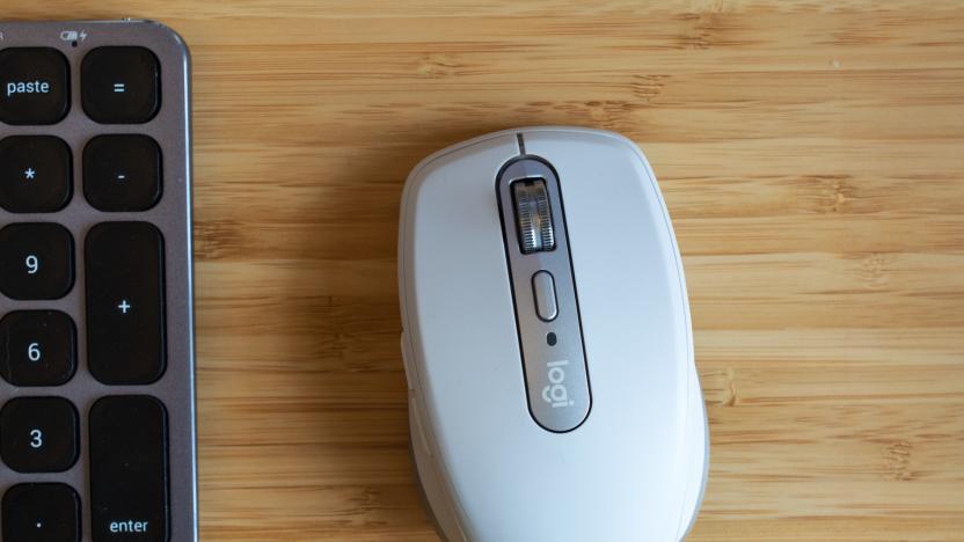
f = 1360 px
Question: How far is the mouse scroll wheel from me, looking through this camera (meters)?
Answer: ~0.287 m

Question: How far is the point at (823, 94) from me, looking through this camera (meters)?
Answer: ~0.310 m

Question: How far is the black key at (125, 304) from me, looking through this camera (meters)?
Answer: ~0.293 m

